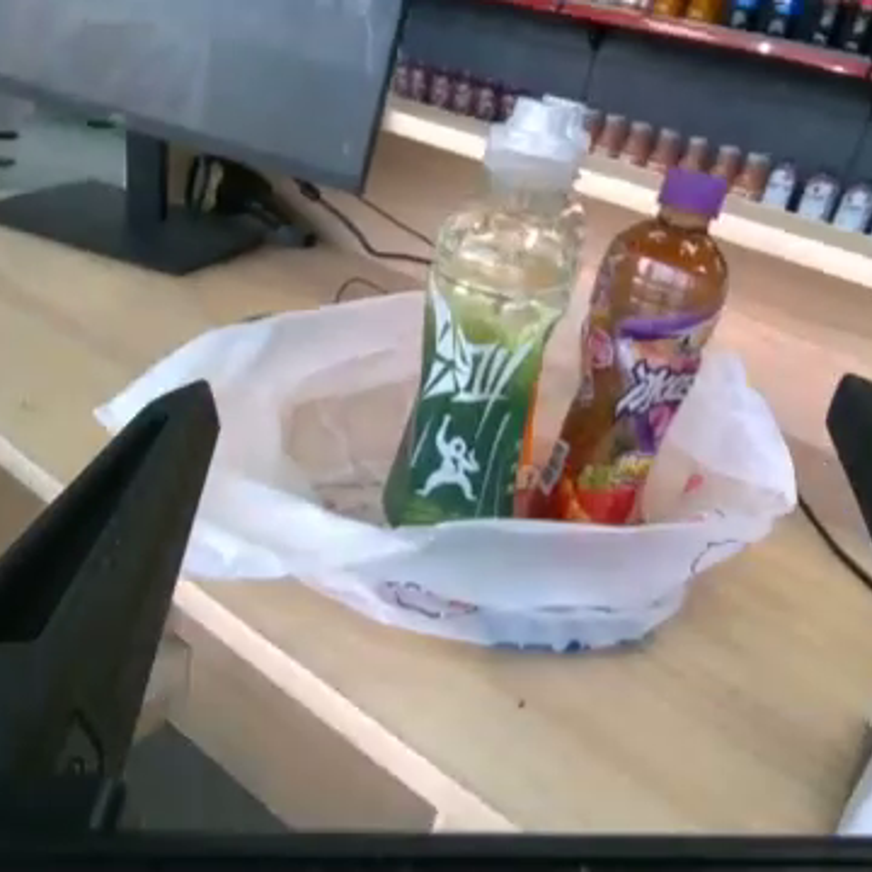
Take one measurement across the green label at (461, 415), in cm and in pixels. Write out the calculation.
True size ~ 5.5 cm
Opposite edges: (414, 405), (526, 430)
Size in pixels = sqrt((526 - 414)**2 + (430 - 405)**2) = 115 px
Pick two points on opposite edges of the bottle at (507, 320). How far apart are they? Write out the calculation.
True size ~ 5.7 cm
Opposite edges: (428, 304), (551, 330)
Size in pixels = sqrt((551 - 428)**2 + (330 - 304)**2) = 126 px
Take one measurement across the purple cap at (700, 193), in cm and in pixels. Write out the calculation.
True size ~ 2.9 cm
Opposite edges: (662, 184), (723, 199)
Size in pixels = sqrt((723 - 662)**2 + (199 - 184)**2) = 63 px
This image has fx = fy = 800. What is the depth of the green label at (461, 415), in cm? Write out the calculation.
Depth = focal length * true size / size in pixels = 800 * 5.5 / 115 = 38.3 cm
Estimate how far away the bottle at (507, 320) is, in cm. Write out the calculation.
Depth = focal length * true size / size in pixels = 800 * 5.7 / 126 = 36.2 cm
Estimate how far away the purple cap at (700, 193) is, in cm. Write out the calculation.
Depth = focal length * true size / size in pixels = 800 * 2.9 / 63 = 36.8 cm
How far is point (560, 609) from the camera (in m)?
0.37
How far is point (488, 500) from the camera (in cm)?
39.9
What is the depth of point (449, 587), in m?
0.36
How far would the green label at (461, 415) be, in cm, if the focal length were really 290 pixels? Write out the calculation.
Depth = focal length * true size / size in pixels = 290 * 5.5 / 115 = 13.9 cm
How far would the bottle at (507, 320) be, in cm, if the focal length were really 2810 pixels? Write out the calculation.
Depth = focal length * true size / size in pixels = 2810 * 5.7 / 126 = 127.1 cm
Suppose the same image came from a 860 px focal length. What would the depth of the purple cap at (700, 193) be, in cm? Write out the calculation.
Depth = focal length * true size / size in pixels = 860 * 2.9 / 63 = 39.6 cm
